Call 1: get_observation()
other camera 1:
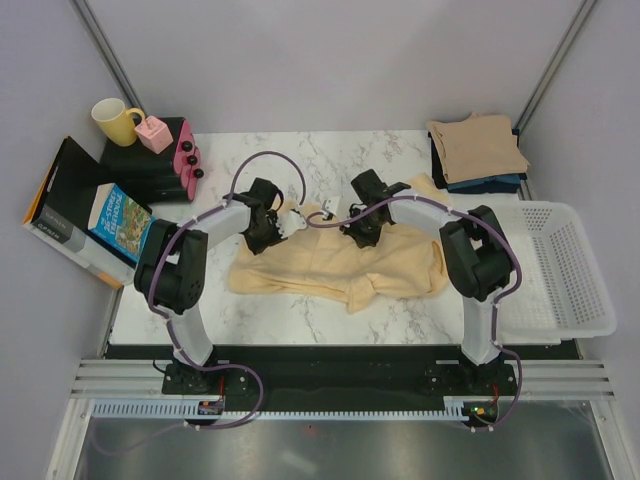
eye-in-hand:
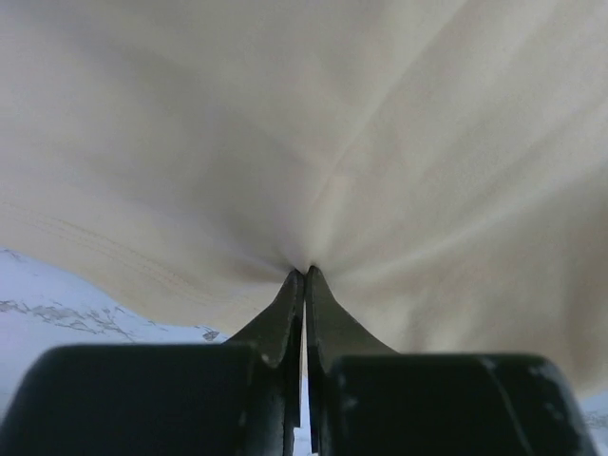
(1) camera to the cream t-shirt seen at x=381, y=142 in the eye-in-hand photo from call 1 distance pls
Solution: That's 0.116 m.
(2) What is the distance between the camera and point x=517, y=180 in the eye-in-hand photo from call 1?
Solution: 0.120 m or so.
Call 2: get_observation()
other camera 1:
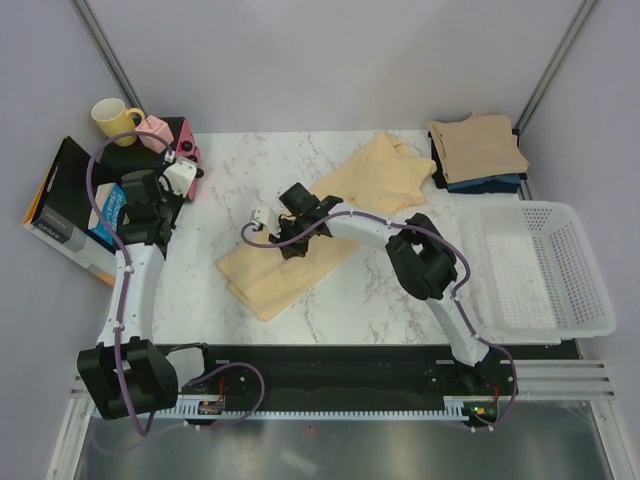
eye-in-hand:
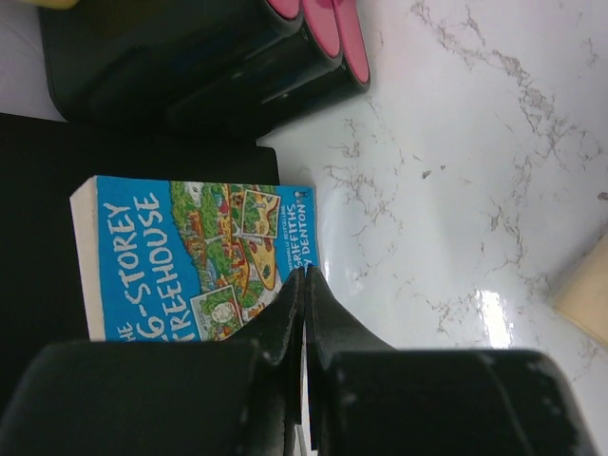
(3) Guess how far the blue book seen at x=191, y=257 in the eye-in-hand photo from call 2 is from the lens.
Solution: 0.273 m, roughly.
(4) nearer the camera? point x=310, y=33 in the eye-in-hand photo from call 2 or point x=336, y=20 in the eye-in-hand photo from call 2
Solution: That would be point x=310, y=33 in the eye-in-hand photo from call 2.
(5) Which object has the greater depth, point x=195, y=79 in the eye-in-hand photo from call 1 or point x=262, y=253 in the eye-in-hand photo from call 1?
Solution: Point x=262, y=253 in the eye-in-hand photo from call 1 sits farther back.
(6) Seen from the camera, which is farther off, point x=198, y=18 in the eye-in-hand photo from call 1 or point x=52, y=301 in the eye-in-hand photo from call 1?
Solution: My answer is point x=52, y=301 in the eye-in-hand photo from call 1.
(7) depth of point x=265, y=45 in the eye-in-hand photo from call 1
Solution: That's 0.103 m.
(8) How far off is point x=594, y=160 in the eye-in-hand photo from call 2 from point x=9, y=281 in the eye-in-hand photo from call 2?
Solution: That's roughly 0.383 m.
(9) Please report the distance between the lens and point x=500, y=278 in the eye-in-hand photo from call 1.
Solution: Somewhere near 0.145 m.
